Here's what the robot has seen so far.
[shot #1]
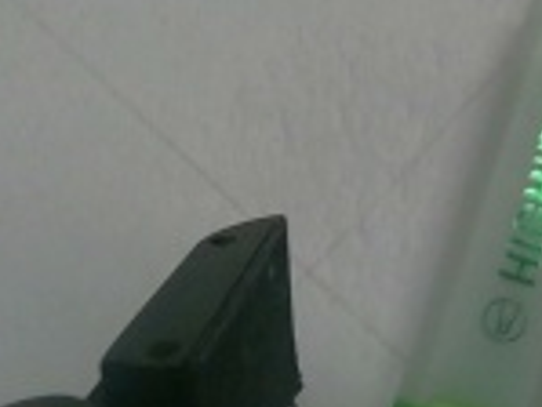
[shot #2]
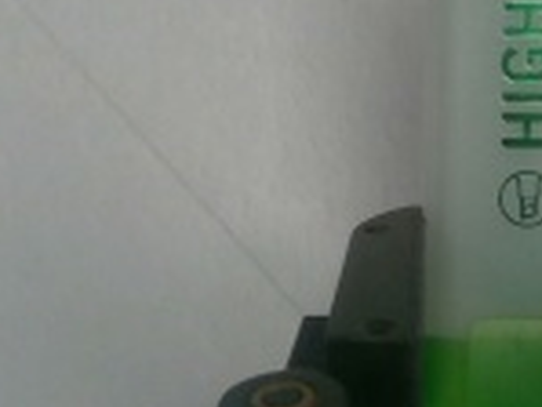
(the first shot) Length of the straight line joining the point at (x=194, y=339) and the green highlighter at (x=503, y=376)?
About 6.2 centimeters
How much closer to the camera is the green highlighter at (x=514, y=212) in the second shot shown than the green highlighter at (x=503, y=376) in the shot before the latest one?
3.8 centimeters
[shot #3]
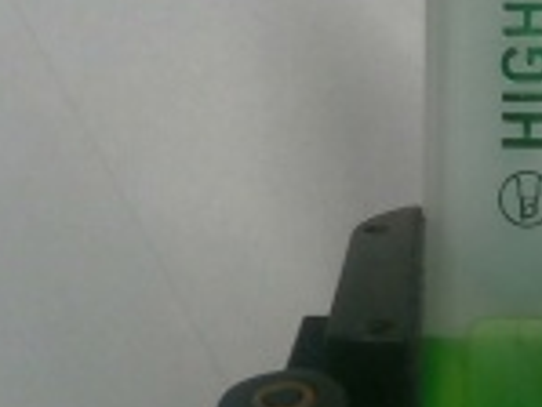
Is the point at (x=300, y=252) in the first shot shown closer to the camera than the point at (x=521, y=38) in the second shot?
No
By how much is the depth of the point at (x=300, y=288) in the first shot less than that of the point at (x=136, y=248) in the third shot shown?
4.1 centimeters
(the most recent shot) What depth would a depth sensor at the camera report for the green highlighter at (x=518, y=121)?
About 8.0 centimeters
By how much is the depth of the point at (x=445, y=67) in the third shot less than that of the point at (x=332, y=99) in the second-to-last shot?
6.9 centimeters
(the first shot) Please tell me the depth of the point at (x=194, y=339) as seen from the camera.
About 7.4 centimeters
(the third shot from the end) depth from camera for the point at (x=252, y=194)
About 15.1 centimeters
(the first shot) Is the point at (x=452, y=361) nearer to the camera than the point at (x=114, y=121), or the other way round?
The point at (x=452, y=361)
